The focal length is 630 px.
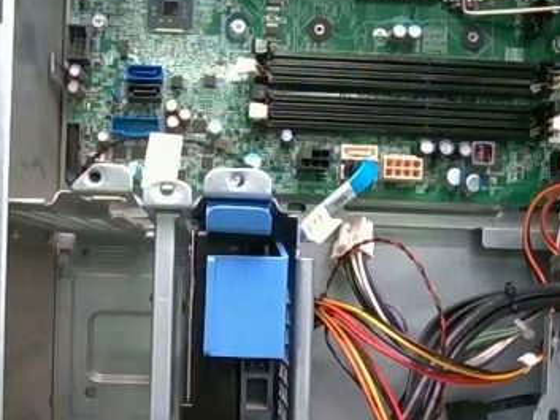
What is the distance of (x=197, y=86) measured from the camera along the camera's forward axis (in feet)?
1.00

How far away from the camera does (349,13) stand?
318 millimetres

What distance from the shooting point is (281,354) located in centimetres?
16.0

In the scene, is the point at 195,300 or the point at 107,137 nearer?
the point at 195,300

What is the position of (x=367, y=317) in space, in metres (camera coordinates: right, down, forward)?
(0.034, 0.043, 0.251)

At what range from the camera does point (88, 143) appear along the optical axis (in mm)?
297

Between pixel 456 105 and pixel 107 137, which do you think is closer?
pixel 107 137

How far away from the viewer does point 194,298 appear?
0.16m

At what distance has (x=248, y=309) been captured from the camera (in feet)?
0.52

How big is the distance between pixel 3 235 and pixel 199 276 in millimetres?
50

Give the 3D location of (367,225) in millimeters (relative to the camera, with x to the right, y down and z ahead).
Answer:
(42, 8, 310)

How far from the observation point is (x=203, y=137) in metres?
0.30

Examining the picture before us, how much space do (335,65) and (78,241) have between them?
0.15 meters

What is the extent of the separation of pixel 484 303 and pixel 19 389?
19.7 centimetres

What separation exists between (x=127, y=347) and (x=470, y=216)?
18.5 cm

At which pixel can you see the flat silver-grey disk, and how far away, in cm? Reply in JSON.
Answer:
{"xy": [256, 412], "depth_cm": 16.2}

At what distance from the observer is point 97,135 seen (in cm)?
29.2

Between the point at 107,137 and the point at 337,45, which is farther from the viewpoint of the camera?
the point at 337,45
